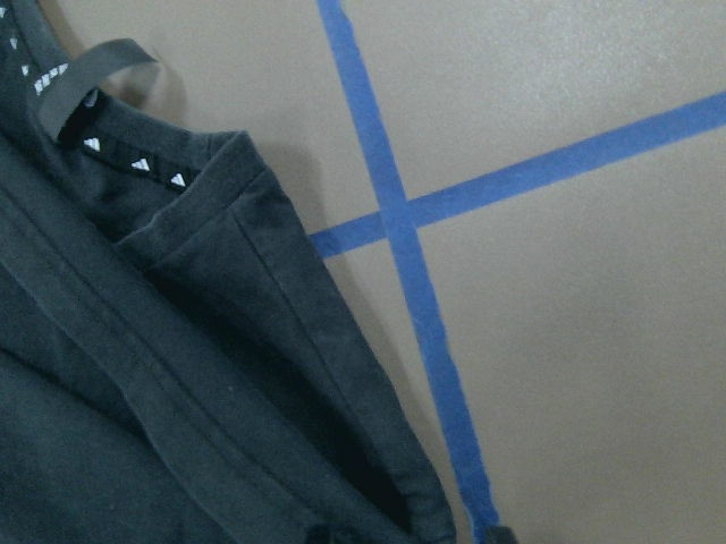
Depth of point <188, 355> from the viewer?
Somewhere near 174 mm.

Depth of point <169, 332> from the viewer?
Somewhere near 177 mm.

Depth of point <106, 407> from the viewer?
Somewhere near 190 mm.

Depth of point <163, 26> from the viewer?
Somewhere near 208 mm.

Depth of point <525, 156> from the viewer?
Somewhere near 168 mm.

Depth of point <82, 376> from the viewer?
Somewhere near 193 mm.

